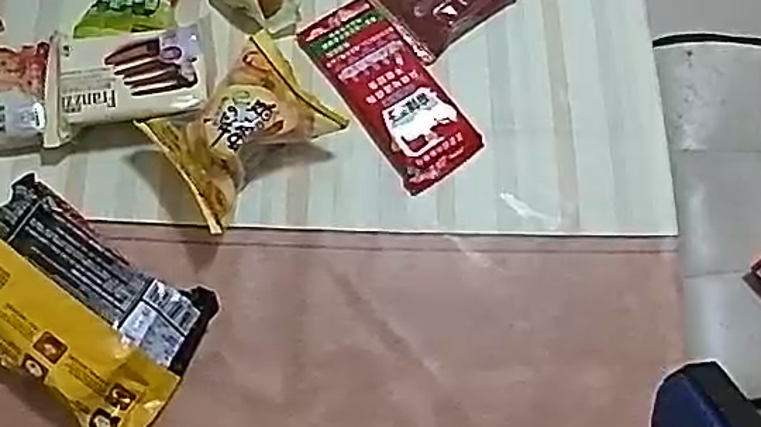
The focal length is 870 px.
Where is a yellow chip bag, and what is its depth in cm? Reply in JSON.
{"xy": [255, 106], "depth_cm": 55.3}
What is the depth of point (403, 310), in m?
0.52
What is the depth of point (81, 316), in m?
0.50
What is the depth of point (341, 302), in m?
0.52
